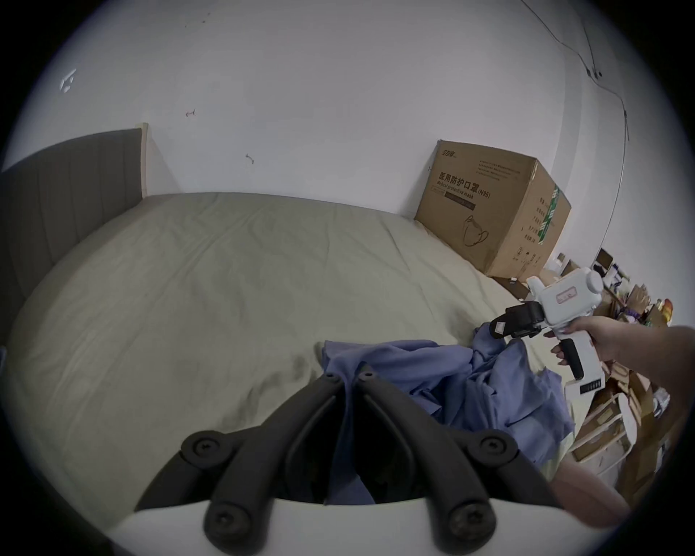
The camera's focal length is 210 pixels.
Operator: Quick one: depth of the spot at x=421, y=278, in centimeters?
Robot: Estimated at 50.1 centimeters.
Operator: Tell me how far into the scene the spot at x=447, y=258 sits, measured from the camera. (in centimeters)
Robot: I'd estimate 69.3 centimeters.
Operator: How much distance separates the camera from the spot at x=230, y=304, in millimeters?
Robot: Its depth is about 287 millimeters.
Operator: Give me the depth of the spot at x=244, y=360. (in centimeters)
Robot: Estimated at 21.9 centimeters.
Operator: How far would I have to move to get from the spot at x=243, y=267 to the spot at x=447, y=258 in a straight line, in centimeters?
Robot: I get 65.3 centimeters.
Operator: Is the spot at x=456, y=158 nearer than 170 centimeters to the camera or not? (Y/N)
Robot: Y
